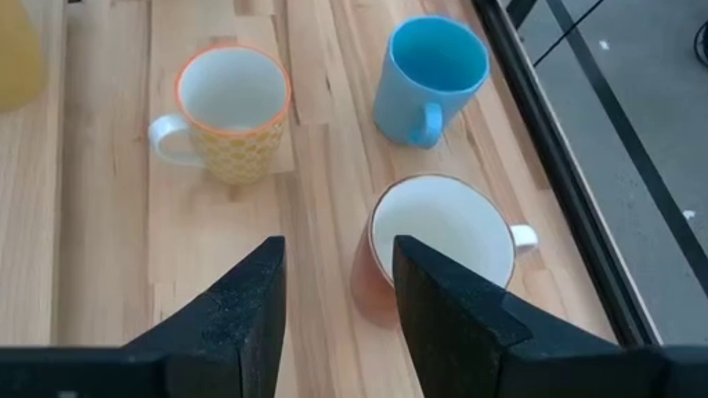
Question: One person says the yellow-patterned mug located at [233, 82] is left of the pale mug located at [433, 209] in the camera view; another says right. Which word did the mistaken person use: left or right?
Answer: right

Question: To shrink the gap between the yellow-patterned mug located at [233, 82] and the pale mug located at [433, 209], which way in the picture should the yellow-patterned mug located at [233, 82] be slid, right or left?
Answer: right

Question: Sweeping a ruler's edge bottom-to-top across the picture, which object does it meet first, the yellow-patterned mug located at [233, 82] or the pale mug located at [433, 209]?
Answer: the pale mug

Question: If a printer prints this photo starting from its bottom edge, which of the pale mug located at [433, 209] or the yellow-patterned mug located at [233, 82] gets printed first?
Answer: the pale mug

